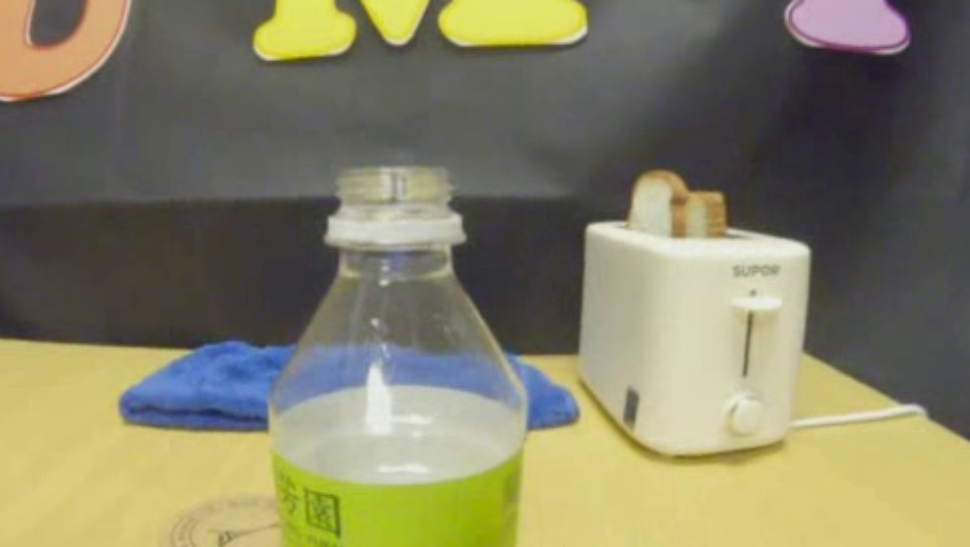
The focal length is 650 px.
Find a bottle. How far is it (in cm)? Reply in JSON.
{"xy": [400, 404], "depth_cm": 14.0}
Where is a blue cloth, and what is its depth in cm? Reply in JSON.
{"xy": [210, 384], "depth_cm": 51.6}
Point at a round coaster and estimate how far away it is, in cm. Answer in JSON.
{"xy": [220, 535], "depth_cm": 33.1}
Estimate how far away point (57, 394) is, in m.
0.560
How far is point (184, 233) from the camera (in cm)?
71.7
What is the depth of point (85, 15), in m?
0.723
